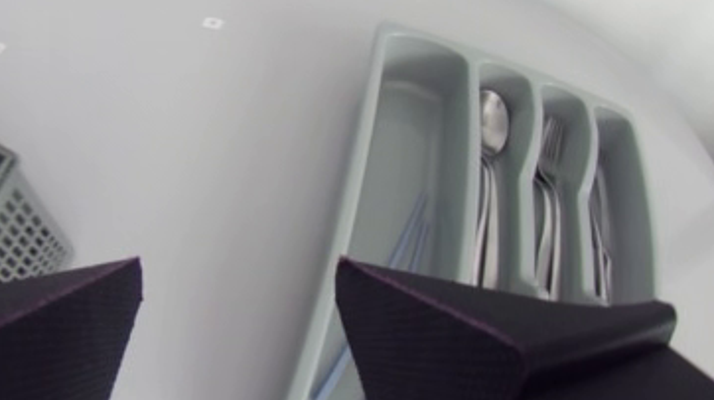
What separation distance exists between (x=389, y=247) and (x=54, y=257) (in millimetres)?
230

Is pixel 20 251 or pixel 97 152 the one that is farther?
pixel 97 152

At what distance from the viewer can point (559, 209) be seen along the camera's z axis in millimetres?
375

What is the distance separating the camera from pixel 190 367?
0.254 meters

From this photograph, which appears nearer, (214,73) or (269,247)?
(269,247)

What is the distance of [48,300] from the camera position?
0.060 m

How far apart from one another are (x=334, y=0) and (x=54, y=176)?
0.340 metres

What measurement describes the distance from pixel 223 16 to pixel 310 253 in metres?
0.262

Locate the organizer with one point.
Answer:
(365,215)

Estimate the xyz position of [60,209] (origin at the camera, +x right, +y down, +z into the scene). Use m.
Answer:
(-0.214, 0.012, 0.276)

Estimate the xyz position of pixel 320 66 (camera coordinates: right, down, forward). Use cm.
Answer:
(-3.1, -12.4, 40.4)

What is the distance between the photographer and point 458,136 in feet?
1.135

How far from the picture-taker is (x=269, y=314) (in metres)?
0.285

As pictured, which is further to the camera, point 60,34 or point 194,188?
point 60,34

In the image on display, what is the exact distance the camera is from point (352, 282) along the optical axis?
0.358 feet

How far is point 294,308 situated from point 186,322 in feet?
0.235

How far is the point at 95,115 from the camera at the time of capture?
32.1cm

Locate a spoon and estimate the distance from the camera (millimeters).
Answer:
[496, 117], 387 millimeters

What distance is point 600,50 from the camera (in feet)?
1.816
